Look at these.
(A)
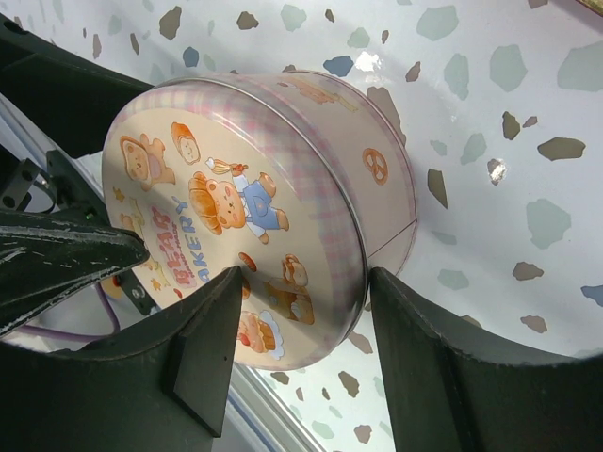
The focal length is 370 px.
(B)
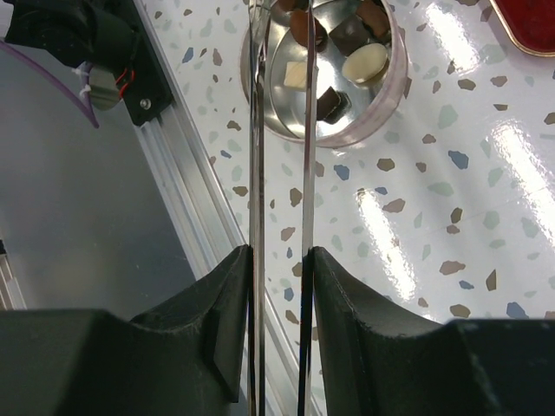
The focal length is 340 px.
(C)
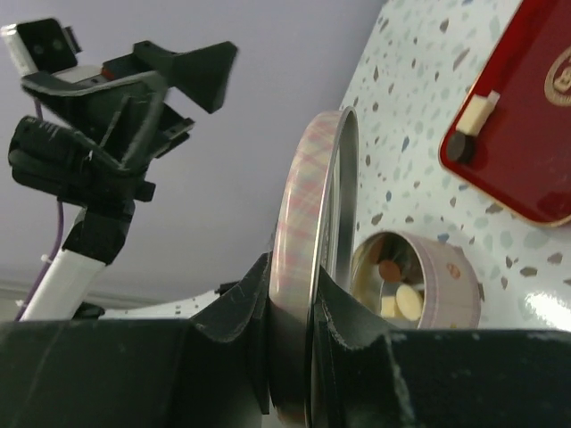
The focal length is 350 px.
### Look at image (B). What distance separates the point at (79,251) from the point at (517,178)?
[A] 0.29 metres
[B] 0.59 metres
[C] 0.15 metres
B

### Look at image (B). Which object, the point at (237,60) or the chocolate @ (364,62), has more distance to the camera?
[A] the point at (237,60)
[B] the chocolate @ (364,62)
A

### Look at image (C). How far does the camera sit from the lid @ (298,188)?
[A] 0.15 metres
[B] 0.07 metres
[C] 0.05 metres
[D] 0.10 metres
D

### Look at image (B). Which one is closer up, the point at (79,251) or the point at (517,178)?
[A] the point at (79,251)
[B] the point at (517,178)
B

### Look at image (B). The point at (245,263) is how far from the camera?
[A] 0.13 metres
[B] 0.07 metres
A

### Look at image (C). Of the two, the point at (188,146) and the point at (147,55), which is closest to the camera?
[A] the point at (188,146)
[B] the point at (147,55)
B

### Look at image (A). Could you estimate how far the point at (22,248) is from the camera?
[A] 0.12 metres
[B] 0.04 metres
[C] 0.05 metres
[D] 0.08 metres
A

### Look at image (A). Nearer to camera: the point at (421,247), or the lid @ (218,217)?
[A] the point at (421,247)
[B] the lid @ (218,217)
B

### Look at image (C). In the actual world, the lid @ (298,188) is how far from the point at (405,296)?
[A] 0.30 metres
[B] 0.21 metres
A

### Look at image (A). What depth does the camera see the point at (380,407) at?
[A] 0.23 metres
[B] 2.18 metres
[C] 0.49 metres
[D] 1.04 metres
A

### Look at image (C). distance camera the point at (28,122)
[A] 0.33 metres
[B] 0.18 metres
A

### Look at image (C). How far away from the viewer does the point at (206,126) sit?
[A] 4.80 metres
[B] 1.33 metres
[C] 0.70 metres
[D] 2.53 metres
C

